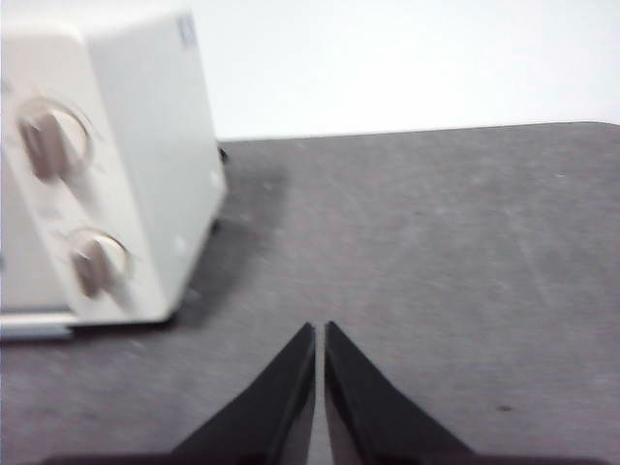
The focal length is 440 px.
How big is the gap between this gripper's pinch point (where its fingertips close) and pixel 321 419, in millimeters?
151

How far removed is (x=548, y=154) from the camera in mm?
597

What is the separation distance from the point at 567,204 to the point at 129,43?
441mm

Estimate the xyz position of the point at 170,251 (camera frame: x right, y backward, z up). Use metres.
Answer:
(-0.101, -0.300, -0.014)

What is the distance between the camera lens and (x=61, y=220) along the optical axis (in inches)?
10.14

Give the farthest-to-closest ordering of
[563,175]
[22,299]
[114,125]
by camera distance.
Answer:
[563,175] > [22,299] > [114,125]

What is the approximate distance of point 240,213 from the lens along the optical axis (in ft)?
1.59

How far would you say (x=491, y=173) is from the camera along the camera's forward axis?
1.805ft

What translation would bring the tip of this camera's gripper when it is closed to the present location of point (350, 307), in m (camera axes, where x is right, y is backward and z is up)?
(0.024, -0.214, -0.030)

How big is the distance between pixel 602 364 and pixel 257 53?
1.895 feet

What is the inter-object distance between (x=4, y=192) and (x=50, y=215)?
0.03 m

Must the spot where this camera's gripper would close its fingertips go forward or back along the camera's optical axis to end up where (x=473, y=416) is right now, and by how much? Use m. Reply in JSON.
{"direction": "forward", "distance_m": 0.127}

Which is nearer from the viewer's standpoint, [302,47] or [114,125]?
[114,125]

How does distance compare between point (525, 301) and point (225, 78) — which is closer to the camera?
point (525, 301)

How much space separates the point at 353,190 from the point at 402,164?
106 mm

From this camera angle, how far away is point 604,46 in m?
0.64

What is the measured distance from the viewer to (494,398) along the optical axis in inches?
10.23

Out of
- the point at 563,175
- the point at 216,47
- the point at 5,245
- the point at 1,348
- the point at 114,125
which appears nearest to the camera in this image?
the point at 114,125

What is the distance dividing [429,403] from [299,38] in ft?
1.80

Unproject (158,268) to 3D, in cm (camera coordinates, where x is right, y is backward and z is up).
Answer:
(-10.2, -28.0, -2.4)

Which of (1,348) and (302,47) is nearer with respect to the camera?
(1,348)

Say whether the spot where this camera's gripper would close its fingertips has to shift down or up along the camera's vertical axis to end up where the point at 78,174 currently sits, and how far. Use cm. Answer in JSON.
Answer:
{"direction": "up", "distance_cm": 6.1}

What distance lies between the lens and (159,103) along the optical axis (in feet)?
0.95

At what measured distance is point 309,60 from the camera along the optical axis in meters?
0.66

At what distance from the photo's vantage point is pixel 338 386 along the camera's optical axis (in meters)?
0.09

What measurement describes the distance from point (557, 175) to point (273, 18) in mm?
436

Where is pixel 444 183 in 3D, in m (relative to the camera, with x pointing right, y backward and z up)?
(0.154, -0.533, 0.058)
